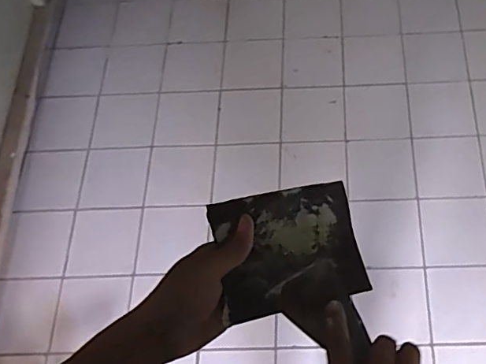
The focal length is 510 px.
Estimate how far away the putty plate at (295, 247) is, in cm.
48.2
